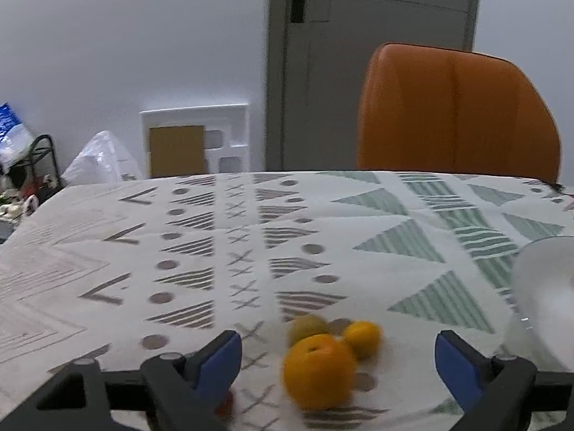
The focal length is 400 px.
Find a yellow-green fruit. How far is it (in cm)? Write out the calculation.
Location: (306, 325)
Endpoints: (288, 333), (324, 321)
Apparent span = √((324 − 288)² + (333 − 321)²) = 38 px
Actual span ≈ 2.4 cm
Distance from the camera = focal length × actual span ÷ apparent span = 400 × 2.4 ÷ 38 = 25.3 cm
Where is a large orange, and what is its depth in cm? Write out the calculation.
Location: (318, 369)
Endpoints: (281, 372), (355, 372)
Apparent span = 355 − 281 = 74 px
Actual span ≈ 4.1 cm
Distance from the camera = focal length × actual span ÷ apparent span = 400 × 4.1 ÷ 74 = 22.2 cm
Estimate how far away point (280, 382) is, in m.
0.228
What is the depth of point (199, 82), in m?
1.475
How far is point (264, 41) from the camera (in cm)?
144.1
